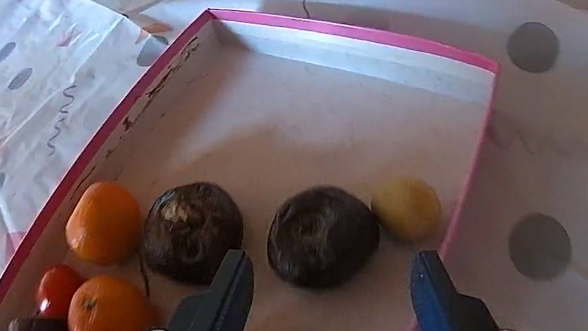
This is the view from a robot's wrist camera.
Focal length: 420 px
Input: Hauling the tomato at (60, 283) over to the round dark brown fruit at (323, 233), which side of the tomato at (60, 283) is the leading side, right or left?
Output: right
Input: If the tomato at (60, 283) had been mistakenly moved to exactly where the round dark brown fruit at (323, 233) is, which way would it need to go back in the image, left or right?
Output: left
